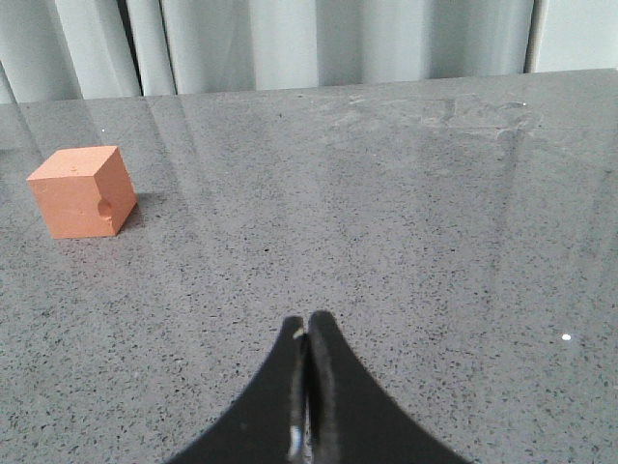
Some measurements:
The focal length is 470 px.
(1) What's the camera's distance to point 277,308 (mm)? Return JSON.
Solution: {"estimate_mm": 333}
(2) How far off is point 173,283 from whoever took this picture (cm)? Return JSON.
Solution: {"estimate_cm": 37}
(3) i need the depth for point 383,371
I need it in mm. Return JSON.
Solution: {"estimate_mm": 281}
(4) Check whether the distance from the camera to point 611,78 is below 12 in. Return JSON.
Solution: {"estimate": false}
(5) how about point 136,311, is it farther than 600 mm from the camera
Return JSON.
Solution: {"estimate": false}
